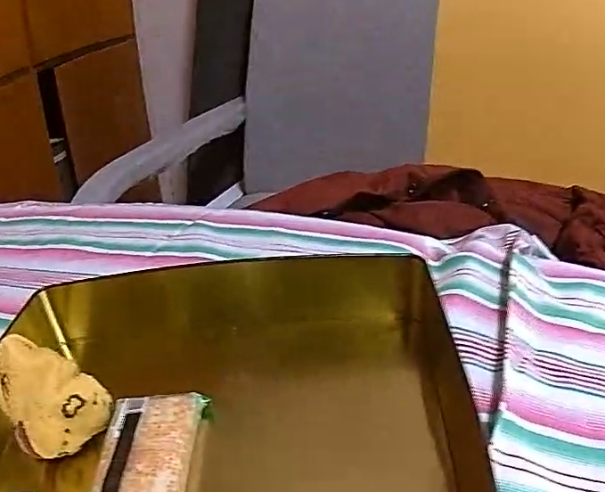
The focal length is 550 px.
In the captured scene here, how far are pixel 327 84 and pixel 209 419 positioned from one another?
0.841 metres

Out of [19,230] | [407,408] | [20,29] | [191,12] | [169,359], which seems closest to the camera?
[407,408]

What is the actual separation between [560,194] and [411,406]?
666 millimetres

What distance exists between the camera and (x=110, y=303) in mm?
373

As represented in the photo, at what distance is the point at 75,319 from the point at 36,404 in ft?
0.376

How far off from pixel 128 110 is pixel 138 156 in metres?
0.708

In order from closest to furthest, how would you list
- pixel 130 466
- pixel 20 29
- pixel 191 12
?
pixel 130 466 < pixel 20 29 < pixel 191 12

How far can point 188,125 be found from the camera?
3.309 feet

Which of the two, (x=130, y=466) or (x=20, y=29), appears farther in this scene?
(x=20, y=29)

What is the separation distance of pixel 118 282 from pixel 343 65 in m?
0.766

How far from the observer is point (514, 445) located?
261mm

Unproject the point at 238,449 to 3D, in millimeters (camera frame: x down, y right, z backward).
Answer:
(109, -36, -283)

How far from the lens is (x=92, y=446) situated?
0.947 ft

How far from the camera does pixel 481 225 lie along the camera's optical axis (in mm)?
660

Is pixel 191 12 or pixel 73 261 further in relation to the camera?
pixel 191 12

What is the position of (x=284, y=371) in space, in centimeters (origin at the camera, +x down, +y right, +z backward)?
(7.8, -1.1, -33.9)

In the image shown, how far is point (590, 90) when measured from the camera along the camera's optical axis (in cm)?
81.8

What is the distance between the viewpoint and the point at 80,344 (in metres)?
0.382

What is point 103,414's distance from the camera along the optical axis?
0.288 metres

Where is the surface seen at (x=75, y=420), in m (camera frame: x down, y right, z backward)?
(0.087, -0.126, -0.271)

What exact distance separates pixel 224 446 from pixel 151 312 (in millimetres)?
127

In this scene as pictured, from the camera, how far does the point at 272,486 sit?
10.19 inches

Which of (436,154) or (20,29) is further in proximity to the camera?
(20,29)
